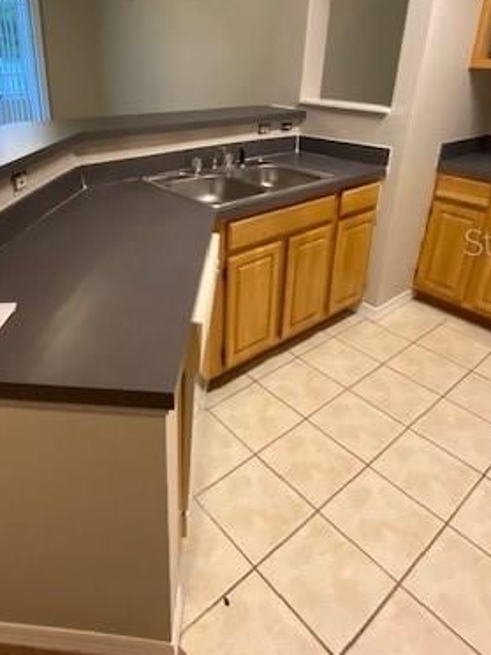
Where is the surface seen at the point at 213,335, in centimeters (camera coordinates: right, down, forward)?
(-15, 1, 209)

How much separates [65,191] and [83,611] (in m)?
1.36

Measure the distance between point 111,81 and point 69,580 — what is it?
589 cm

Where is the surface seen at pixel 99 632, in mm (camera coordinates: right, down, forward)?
(-389, 768, 1354)

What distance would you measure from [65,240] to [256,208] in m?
0.81

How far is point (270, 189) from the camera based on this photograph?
7.53 ft

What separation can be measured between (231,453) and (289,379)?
550mm

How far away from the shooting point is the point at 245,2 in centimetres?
353

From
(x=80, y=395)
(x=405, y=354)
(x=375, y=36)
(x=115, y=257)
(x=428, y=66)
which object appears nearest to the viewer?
(x=80, y=395)

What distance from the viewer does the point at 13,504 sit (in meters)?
1.09

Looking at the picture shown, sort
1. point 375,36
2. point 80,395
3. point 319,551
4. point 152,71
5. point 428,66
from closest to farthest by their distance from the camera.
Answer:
1. point 80,395
2. point 319,551
3. point 428,66
4. point 375,36
5. point 152,71

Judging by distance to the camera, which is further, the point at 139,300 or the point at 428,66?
the point at 428,66

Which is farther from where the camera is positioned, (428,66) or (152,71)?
(152,71)

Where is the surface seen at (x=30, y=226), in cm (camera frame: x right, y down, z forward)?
(-74, -35, 151)

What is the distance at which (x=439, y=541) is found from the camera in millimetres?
1751

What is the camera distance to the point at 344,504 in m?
1.84

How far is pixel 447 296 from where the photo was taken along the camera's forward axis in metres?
2.88

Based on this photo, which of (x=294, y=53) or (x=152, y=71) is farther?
(x=152, y=71)

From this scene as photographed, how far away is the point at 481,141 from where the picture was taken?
287 centimetres

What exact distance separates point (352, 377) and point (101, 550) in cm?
157

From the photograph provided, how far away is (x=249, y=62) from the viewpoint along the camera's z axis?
375 centimetres

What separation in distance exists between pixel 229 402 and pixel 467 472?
97 centimetres

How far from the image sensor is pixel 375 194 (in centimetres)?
252
